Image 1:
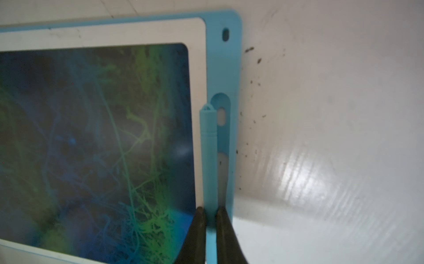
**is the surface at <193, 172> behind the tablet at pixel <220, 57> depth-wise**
yes

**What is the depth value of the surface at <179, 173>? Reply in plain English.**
From the viewpoint of this photo, the surface at <179, 173> is 9.4cm away.

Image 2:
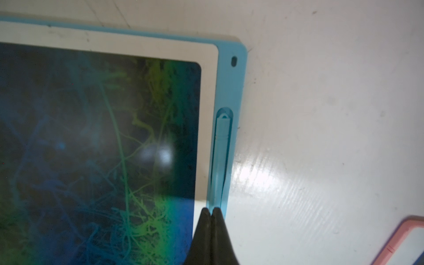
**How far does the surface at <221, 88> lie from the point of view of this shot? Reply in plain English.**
The camera depth at the surface at <221, 88> is 8.3cm.

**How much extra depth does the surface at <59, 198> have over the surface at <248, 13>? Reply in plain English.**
Along the optical axis, the surface at <59, 198> is offset behind the surface at <248, 13> by 2.1cm.

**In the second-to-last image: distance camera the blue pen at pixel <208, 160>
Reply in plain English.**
The blue pen at pixel <208, 160> appears at a camera distance of 8.2cm.

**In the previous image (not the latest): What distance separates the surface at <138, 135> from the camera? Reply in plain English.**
Looking through the camera, the surface at <138, 135> is about 9.0cm away.

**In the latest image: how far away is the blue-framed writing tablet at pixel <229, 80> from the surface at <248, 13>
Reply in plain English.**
The segment joining the surface at <248, 13> and the blue-framed writing tablet at pixel <229, 80> has a length of 3.2cm.

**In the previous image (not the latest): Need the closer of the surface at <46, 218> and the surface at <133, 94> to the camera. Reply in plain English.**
From the camera's viewpoint, the closer of the surface at <46, 218> and the surface at <133, 94> is the surface at <133, 94>.

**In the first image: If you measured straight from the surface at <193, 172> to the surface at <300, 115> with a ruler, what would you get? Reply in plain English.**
Measured in 3D, the distance from the surface at <193, 172> to the surface at <300, 115> is 6.6cm.

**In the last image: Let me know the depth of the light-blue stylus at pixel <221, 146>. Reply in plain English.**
The light-blue stylus at pixel <221, 146> appears at a camera distance of 9.5cm.

